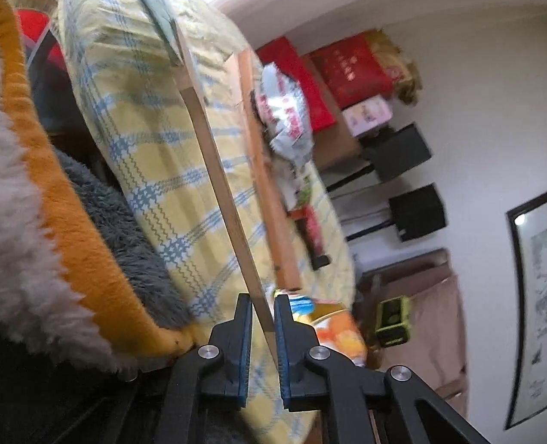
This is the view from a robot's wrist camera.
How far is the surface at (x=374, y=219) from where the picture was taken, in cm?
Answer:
about 113.0cm
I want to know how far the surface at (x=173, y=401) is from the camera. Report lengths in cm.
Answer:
about 5.2cm
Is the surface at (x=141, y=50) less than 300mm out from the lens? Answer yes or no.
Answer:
yes
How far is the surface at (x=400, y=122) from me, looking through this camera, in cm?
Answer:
about 103.0cm
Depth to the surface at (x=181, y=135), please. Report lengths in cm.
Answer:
about 15.3cm
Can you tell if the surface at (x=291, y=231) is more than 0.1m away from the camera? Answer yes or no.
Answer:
yes
